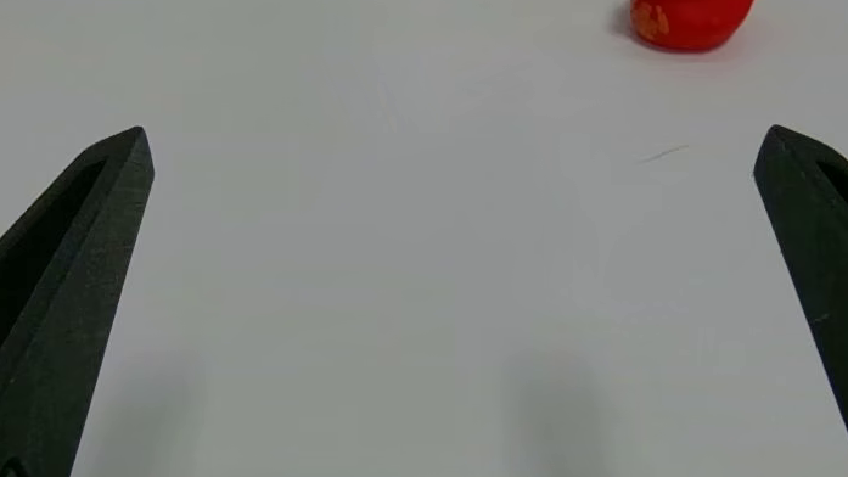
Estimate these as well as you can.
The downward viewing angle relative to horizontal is 47 degrees.
